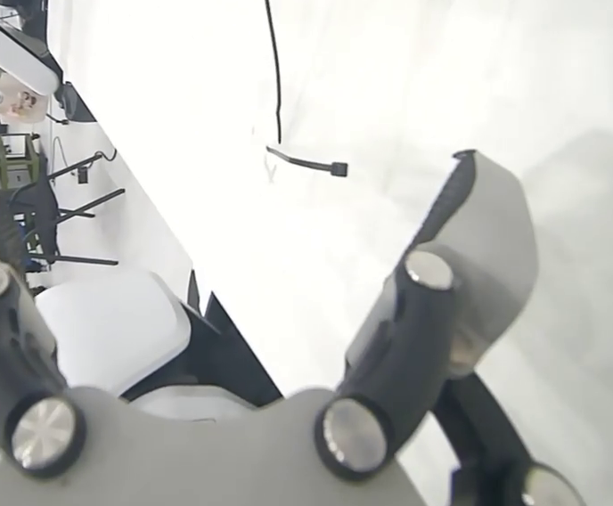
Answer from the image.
Distance from camera to the spot at [93, 175]: does it exceed 6300 mm? Reply YES or NO.
NO
Distance from camera to the spot at [186, 199]: does it exceed 500 mm? Reply YES or NO.
NO
Distance from camera to the spot at [168, 76]: does it exceed 160 mm? Reply YES or NO.
YES
Distance from camera to the spot at [79, 173]: does it exceed 2000 mm? Reply YES or NO.
YES
